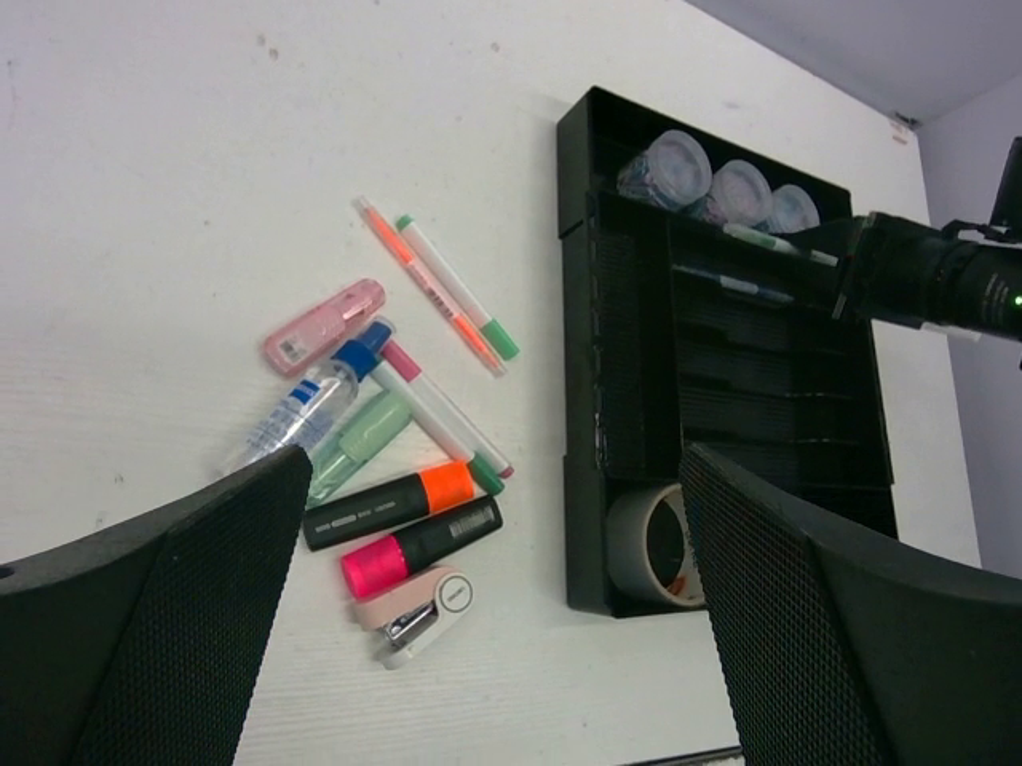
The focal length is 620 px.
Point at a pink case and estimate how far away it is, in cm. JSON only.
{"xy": [324, 326], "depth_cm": 37.4}
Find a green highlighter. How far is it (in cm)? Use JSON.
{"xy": [360, 444], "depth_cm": 37.2}
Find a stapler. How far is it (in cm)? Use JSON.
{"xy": [419, 608], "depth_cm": 35.9}
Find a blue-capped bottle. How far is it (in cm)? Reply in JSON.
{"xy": [312, 407], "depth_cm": 34.6}
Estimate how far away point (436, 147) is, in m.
0.454
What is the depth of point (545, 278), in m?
0.477
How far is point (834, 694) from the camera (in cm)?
7.7
